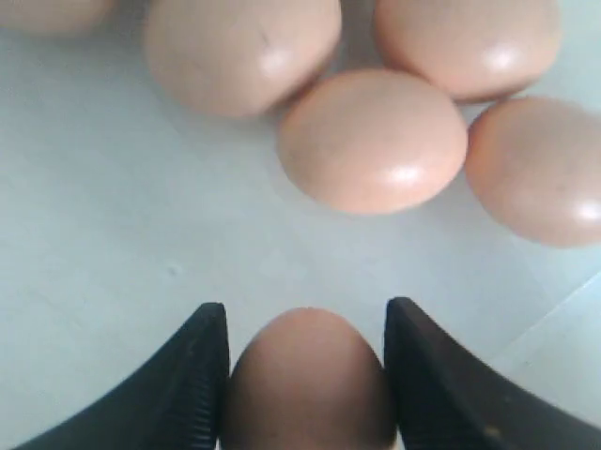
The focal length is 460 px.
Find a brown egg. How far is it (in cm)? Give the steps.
Location: (479, 49)
Opposite edges: (381, 50), (558, 50)
Size in the image = 558 - 381 = 177 px
True size ≈ 5.6 cm
Depth = focal length · true size / size in the image = 460 · 5.6 / 177 = 14.6 cm
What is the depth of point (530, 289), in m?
0.197
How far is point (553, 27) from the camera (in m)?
0.148
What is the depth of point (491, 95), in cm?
14.6
